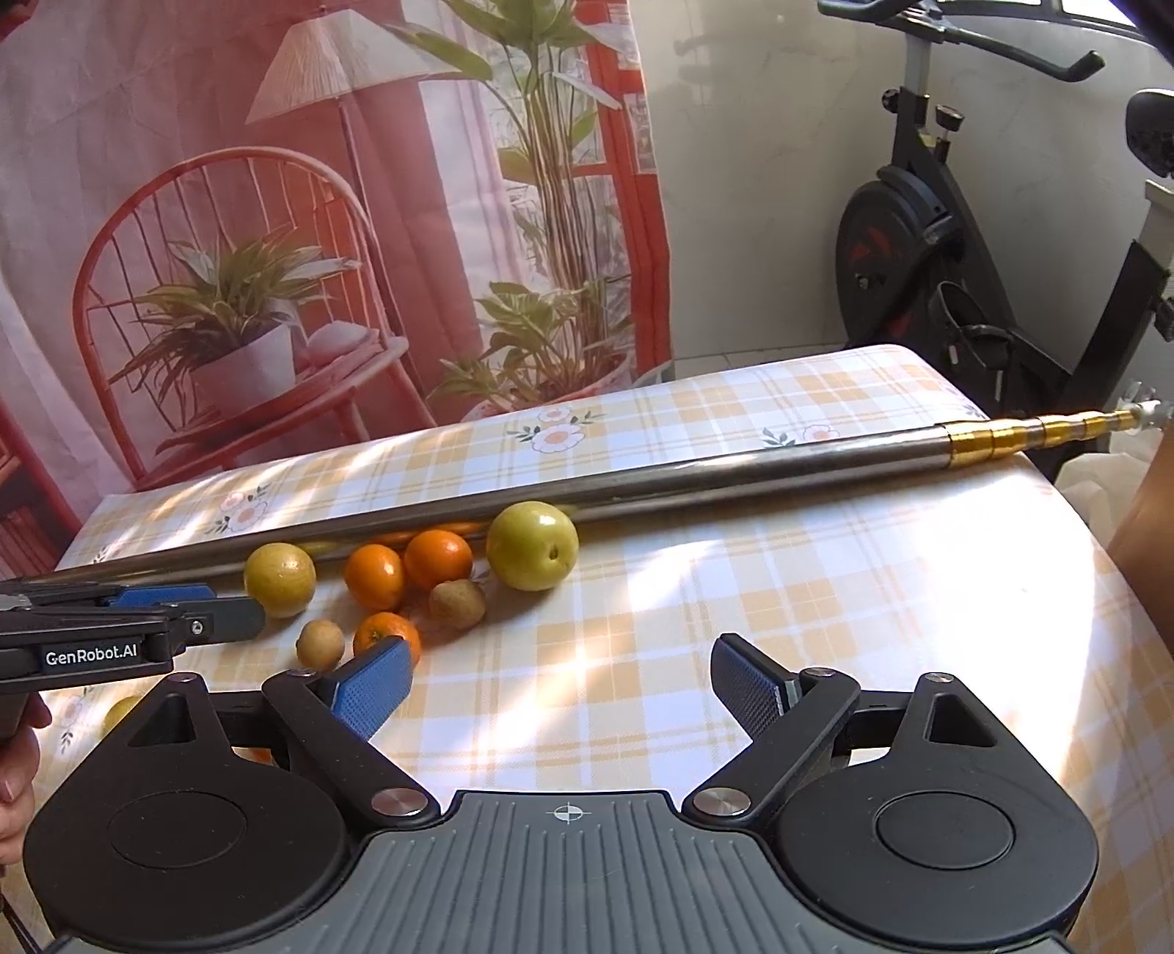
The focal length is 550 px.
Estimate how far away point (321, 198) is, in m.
0.548
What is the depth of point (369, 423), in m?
0.743
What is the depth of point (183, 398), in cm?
56.5
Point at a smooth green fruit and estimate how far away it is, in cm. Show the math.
Pixel: (533, 545)
Edges: (485, 546), (579, 546)
Size in the image = 579 - 485 = 94 px
True size ≈ 4.9 cm
Distance from the camera = focal length * true size / size in the image = 550 * 4.9 / 94 = 28.7 cm
